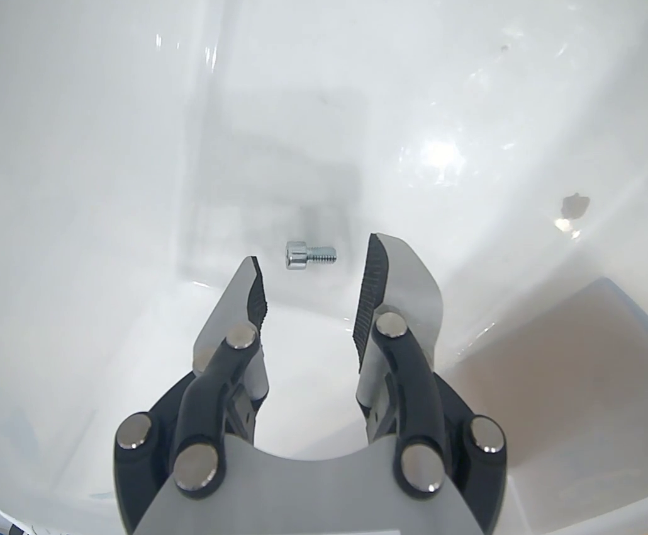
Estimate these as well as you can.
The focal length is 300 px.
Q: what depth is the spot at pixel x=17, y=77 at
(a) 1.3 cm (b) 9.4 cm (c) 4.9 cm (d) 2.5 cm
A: (b) 9.4 cm
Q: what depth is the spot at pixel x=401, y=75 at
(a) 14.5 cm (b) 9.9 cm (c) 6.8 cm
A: (b) 9.9 cm
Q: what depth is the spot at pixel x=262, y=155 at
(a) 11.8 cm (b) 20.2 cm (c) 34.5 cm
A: (a) 11.8 cm
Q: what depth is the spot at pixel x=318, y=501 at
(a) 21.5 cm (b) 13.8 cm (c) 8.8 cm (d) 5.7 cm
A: (d) 5.7 cm
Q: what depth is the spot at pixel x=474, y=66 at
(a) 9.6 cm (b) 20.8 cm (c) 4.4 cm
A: (a) 9.6 cm
